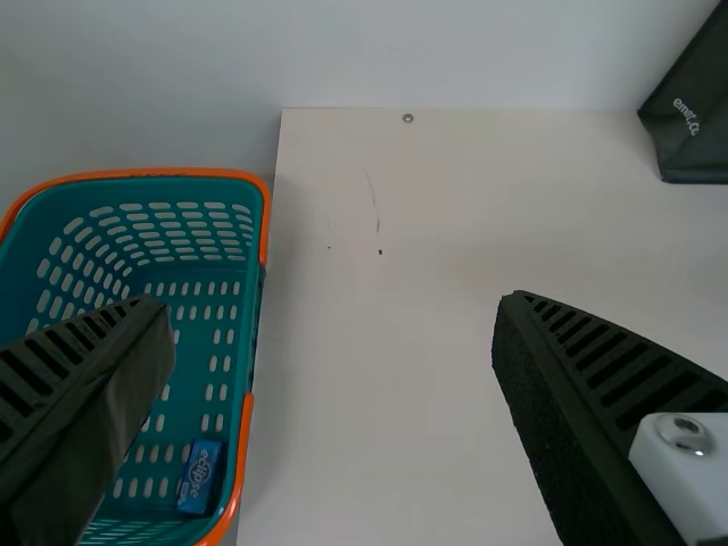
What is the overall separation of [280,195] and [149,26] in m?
0.24

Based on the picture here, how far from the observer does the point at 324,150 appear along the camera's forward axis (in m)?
0.57

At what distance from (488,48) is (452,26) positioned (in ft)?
0.18

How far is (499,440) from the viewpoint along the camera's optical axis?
1.342 feet

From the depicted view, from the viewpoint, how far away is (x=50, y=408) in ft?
0.24

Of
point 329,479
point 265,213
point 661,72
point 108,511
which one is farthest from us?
point 661,72

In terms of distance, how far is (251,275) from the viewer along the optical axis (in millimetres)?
418

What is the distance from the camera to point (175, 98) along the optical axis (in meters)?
0.59

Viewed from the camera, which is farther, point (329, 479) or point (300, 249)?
point (300, 249)

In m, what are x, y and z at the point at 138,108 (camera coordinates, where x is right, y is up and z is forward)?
(-0.310, 0.216, 0.603)

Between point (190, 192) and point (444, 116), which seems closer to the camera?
point (190, 192)

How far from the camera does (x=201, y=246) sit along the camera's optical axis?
0.60 meters

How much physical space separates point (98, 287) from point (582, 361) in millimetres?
603

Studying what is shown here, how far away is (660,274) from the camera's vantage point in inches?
19.18

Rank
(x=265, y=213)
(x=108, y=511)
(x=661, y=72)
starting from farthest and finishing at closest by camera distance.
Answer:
1. (x=661, y=72)
2. (x=108, y=511)
3. (x=265, y=213)

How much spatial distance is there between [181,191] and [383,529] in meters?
0.41

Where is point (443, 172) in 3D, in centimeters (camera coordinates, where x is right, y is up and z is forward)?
(9.8, 11.7, 55.4)

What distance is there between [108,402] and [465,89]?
1.930ft

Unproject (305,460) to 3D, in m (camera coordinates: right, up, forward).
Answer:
(-0.054, -0.176, 0.402)

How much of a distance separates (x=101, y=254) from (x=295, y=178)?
26.7cm

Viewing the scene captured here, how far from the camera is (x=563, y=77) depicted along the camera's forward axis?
564mm

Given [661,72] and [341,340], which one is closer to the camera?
[341,340]

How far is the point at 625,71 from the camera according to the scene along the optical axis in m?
0.55
